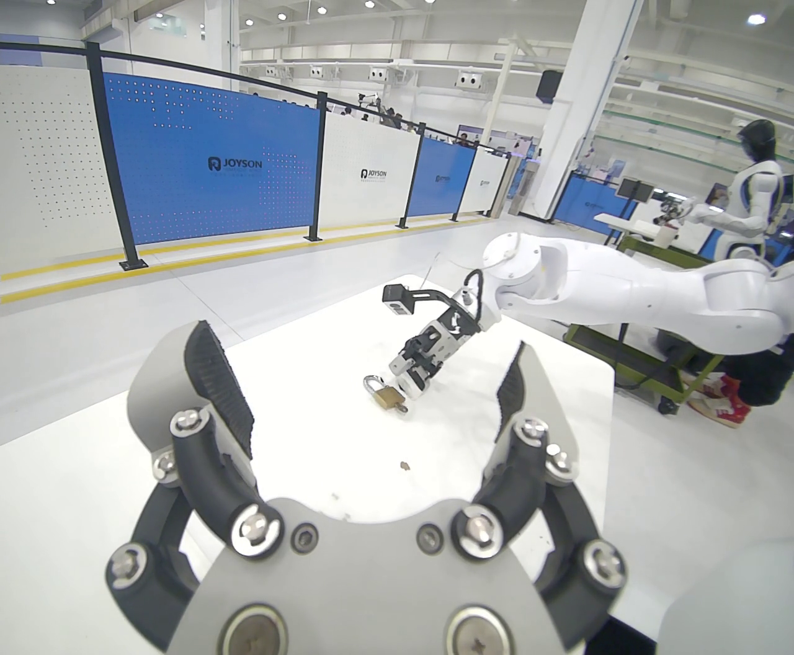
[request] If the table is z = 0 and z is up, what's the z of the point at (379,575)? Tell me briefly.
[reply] Relative to the table, the height of the point at (379,575) is 27.8 centimeters.
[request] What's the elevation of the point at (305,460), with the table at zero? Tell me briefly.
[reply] Measured up from the table, the point at (305,460) is at 0.0 centimeters.
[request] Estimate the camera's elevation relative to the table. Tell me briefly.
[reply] The camera is 34.3 centimeters above the table.
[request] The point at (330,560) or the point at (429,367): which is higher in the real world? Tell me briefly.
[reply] Of the point at (330,560) and the point at (429,367), the point at (330,560) is higher.
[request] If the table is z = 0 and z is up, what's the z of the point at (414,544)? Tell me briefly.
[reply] Relative to the table, the height of the point at (414,544) is 27.9 centimeters.
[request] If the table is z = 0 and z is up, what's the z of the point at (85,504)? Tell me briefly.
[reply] The point at (85,504) is 0.0 centimeters above the table.
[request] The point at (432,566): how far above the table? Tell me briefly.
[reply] The point at (432,566) is 28.0 centimeters above the table.
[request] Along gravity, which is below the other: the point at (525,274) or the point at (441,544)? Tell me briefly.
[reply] The one that's lower is the point at (525,274).
